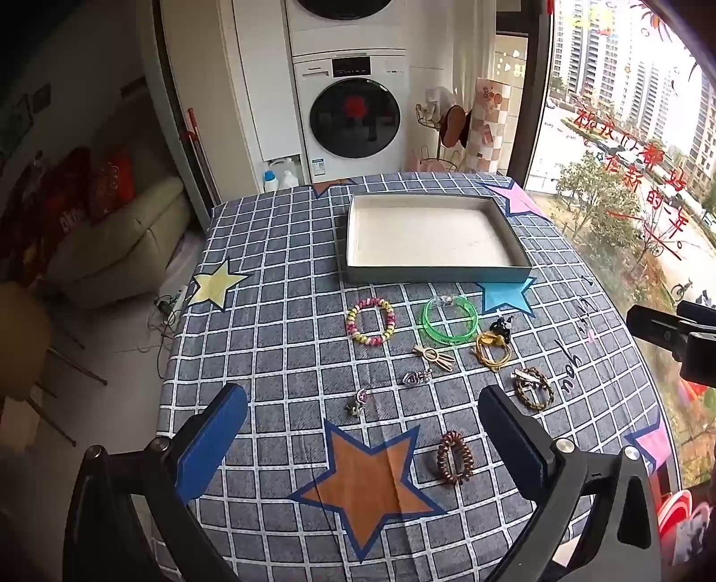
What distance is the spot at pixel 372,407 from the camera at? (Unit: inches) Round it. About 12 in from the camera.
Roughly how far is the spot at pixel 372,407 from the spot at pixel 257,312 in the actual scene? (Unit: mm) About 216 mm apart.
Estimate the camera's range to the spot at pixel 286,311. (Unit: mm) 387 mm from the camera.
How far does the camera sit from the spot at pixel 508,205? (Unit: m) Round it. The depth is 0.54 m.
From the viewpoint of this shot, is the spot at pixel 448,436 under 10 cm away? no
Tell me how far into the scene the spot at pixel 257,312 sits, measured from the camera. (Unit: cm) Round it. Roughly 39 cm.
